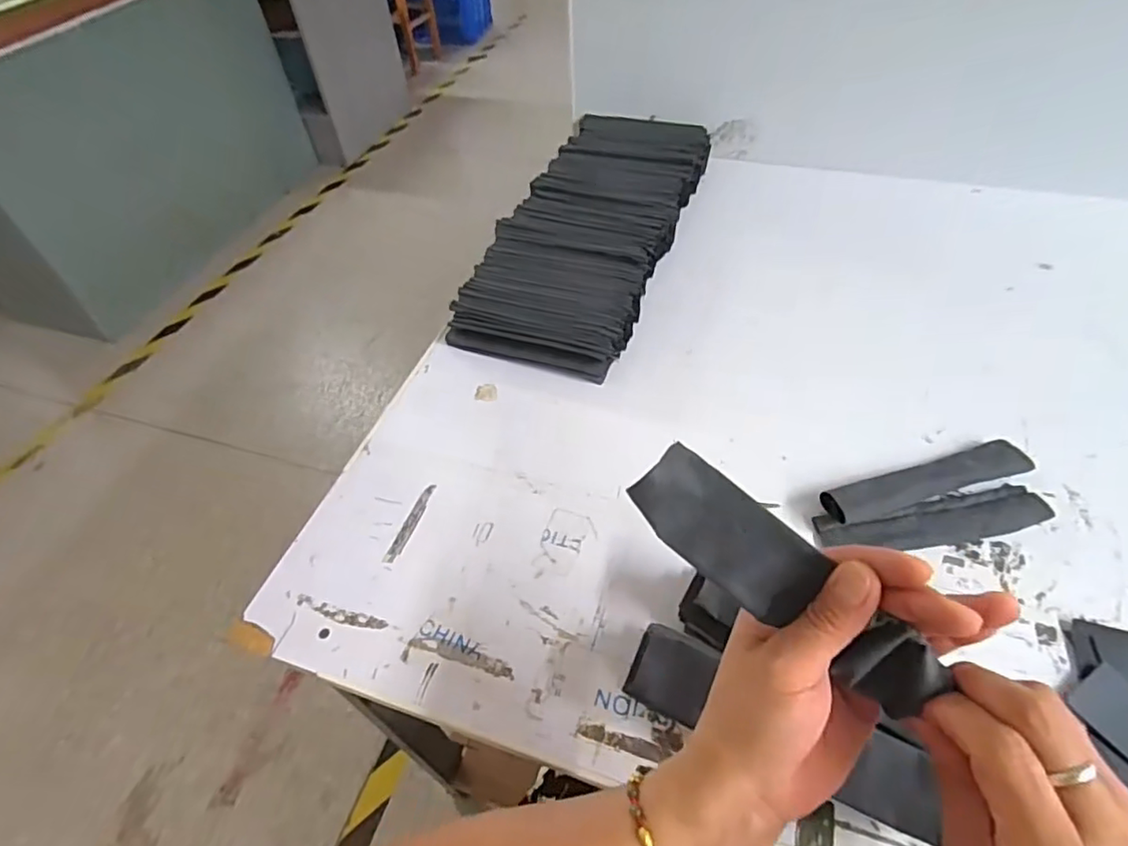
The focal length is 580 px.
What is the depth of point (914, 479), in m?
0.478
